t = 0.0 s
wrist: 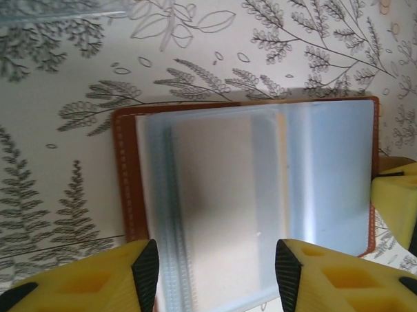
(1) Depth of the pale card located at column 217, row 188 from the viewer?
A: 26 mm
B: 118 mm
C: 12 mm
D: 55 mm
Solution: B
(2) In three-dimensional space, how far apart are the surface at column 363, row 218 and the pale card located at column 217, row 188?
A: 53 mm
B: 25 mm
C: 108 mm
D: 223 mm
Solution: C
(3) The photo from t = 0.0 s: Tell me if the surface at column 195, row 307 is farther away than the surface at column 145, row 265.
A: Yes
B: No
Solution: A
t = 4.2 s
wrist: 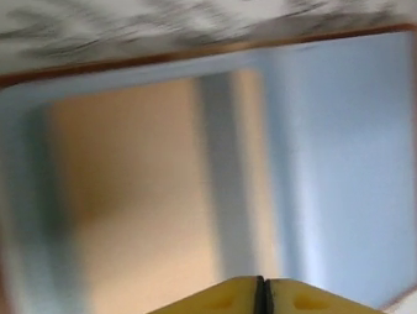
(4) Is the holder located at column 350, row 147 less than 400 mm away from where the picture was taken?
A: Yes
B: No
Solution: A
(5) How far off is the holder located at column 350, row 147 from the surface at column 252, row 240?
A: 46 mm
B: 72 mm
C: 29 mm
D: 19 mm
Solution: A
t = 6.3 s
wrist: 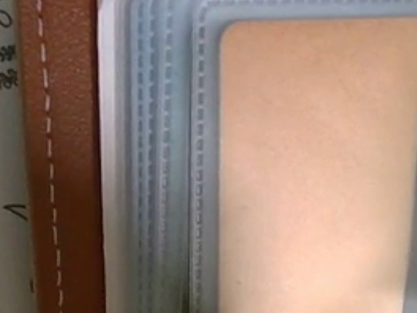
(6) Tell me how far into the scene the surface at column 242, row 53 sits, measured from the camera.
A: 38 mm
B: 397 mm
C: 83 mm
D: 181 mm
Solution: C
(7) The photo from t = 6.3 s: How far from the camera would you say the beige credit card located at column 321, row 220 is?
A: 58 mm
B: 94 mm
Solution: B
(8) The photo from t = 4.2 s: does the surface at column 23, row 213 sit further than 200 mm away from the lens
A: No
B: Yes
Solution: A
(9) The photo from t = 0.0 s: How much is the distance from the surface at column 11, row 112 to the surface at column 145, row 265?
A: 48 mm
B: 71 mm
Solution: B
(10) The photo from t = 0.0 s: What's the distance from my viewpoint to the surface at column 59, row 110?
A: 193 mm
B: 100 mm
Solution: B
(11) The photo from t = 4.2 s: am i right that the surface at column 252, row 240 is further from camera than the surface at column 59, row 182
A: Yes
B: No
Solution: A
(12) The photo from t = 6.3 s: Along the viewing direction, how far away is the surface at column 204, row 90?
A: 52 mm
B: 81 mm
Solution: B
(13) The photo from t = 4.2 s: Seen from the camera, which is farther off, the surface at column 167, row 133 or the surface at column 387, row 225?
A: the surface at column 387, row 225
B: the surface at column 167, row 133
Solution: A
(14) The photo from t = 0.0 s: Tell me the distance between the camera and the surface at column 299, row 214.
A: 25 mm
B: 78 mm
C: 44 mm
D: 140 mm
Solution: D
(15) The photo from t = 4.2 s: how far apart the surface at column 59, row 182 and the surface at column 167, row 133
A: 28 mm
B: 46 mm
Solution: A
